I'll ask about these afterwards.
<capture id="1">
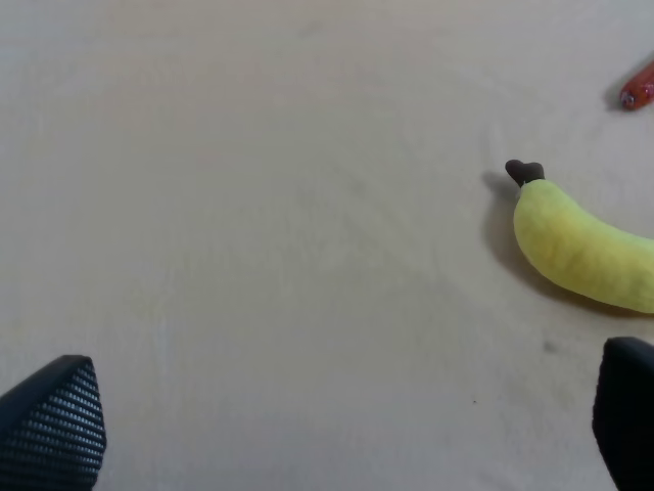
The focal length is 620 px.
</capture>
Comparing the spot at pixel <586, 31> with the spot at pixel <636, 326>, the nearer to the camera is the spot at pixel <636, 326>.
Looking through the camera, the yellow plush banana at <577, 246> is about 39.4 centimetres away.
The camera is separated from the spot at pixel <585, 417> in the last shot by 37.3 centimetres.
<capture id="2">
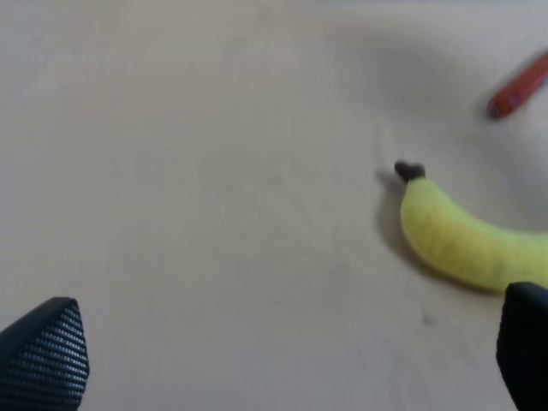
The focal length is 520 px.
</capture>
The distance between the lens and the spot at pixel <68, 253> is 41.3 centimetres.
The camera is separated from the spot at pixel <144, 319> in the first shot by 39.7 centimetres.
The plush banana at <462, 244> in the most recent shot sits 40.1 centimetres from the camera.
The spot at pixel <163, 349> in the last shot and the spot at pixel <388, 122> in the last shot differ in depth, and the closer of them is the spot at pixel <163, 349> in the last shot.
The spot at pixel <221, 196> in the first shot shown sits 45.6 centimetres from the camera.
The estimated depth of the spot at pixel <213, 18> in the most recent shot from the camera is 59.9 centimetres.
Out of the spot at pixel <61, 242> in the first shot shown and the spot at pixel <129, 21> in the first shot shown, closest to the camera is the spot at pixel <61, 242> in the first shot shown.
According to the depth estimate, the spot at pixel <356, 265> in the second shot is 43.1 centimetres from the camera.
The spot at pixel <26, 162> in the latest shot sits 46.0 centimetres from the camera.
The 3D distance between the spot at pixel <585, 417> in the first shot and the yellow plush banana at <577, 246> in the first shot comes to 10.4 centimetres.
